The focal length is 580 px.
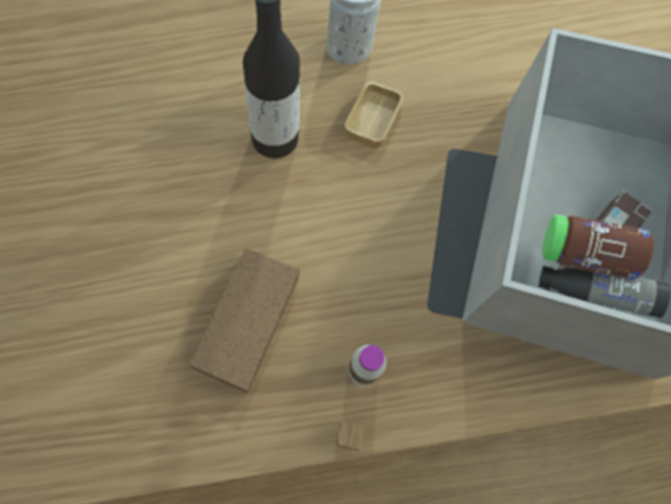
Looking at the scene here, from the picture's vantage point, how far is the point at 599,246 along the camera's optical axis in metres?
0.746

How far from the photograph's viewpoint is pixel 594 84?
34.90 inches

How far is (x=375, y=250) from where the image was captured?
0.870 meters

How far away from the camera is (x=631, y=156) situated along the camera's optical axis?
0.953m

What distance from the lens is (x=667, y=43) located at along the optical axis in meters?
1.042

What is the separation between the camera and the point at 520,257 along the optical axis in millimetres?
879

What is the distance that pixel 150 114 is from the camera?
3.051 feet

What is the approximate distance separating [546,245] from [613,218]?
153 millimetres

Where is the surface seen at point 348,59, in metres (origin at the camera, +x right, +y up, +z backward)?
(0.020, 0.319, -0.969)

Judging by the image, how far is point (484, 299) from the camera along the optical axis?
0.748 metres

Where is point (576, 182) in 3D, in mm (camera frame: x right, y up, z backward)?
(361, 105, -930)

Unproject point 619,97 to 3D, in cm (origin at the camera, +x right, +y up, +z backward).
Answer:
(40.9, 22.5, -90.0)

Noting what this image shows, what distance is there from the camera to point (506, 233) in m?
0.734
